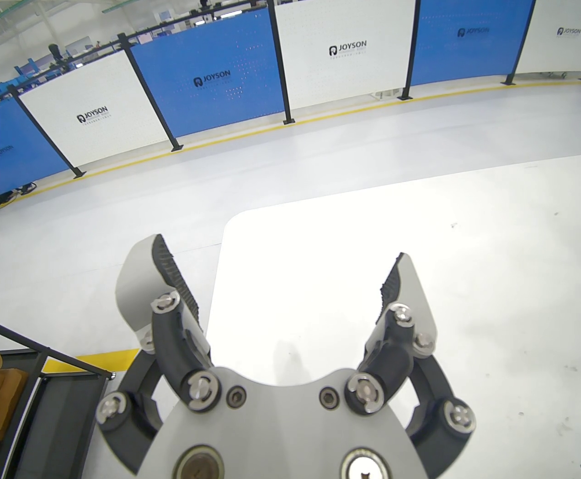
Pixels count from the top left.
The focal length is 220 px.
What is the depth value of pixel 186,239? In feet, please. Use a full sentence. Measured from the camera, pixel 186,239 is 5.0 feet away.
Range to pixel 105,79? In feet, please. Use a full sentence. The camera is separated from pixel 105,79 by 6.9 feet.
Find the depth of pixel 303,165. In feet, please. Use a full sentence. Looking through the camera, pixel 303,165 is about 6.5 feet away.
